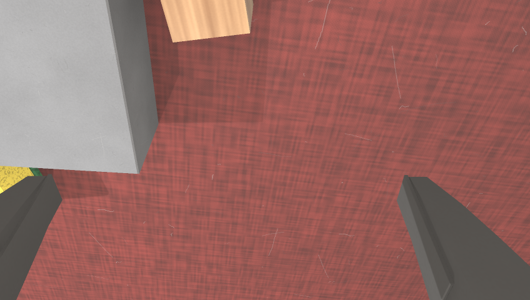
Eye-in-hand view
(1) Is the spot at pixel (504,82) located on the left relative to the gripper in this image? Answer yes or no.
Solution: no
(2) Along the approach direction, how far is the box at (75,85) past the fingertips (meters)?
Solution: ~0.086 m
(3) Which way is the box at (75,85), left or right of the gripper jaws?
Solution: left
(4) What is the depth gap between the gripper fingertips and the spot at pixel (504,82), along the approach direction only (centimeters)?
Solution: ~13.1 cm
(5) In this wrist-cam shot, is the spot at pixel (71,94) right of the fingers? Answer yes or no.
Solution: no
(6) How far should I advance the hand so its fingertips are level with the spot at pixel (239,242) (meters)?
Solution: ~0.137 m
